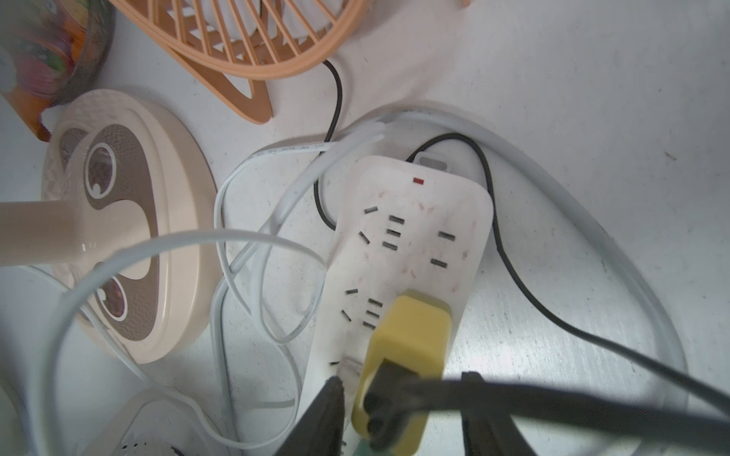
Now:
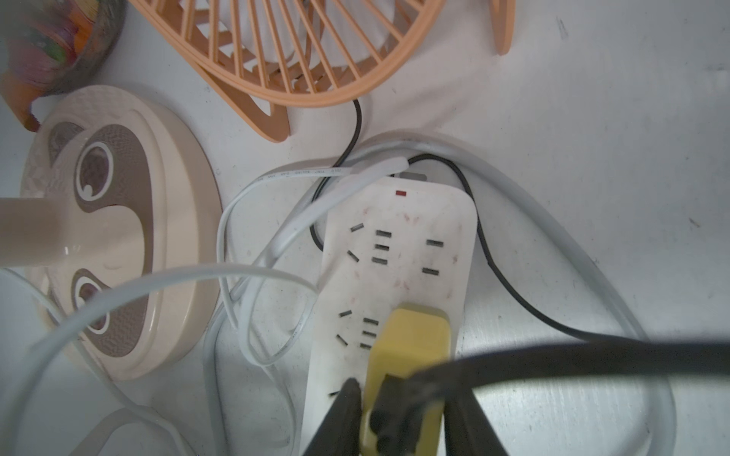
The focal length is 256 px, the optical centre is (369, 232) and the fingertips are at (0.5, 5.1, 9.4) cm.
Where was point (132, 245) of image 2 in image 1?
[139, 235]
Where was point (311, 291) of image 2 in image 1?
[322, 267]
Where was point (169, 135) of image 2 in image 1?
[163, 130]
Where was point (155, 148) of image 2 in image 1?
[151, 143]
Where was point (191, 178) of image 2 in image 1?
[186, 167]
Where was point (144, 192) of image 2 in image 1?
[146, 185]
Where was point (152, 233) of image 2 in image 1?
[156, 223]
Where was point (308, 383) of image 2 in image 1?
[311, 353]
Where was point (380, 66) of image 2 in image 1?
[335, 26]
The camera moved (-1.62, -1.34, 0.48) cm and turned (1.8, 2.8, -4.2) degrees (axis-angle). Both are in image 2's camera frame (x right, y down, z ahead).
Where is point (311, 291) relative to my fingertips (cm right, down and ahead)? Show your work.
Match in image 1: (322, 267)
Lens distortion: small, but non-square pixels can throw off triangulation
Depth by eye ~ 16.8 cm
Right of the camera ~ -3.8 cm
Down from the camera ~ 3.6 cm
From the fingertips = (right, down, depth) - fingertips = (-3.8, 3.6, 16.8) - (0.5, 5.1, 9.4) = (-4.3, -1.5, 7.4) cm
Between the fingers? no
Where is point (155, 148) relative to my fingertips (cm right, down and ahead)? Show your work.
Match in image 1: (151, 143)
Lens distortion: small
With the camera's turn undone = (151, 143) rotated by (-1.8, -2.8, 4.2) degrees = (138, 132)
Shift in x = 138 - 155 = -17 px
Pixels from centre = 138 - 369 = -231 px
Depth = (focal length * move right - pixels from centre * move ahead) / shift = (256 * (-1.62) - (-231) * 0.48) / (-17) = (-414.72 - (-110.88)) / (-17) = -303.84 / (-17) = 17.9 cm
Right of the camera ~ -15.1 cm
Down from the camera ~ -5.5 cm
From the fingertips = (right, down, depth) - fingertips = (-15.1, -5.5, 17.9) - (0.5, 5.1, 9.4) = (-15.6, -10.6, 8.5) cm
Between the fingers? no
